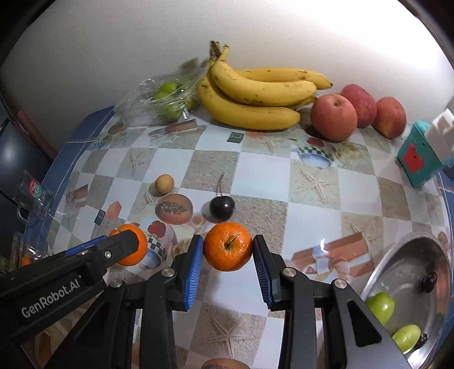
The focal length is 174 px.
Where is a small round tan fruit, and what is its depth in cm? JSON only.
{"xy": [164, 184], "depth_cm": 20.2}
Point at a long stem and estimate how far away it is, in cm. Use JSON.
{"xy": [220, 187], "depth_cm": 20.8}
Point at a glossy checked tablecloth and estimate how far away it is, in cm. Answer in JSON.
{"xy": [284, 184], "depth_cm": 19.6}
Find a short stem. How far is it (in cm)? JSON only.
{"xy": [228, 246], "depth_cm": 11.2}
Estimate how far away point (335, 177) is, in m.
0.189
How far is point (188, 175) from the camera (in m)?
0.226
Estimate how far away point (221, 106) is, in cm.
23.9
